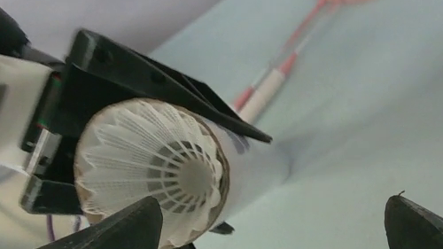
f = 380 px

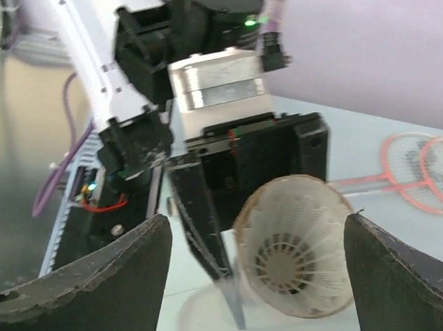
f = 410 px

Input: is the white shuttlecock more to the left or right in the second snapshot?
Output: Right
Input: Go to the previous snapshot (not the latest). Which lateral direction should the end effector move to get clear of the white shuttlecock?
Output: Right
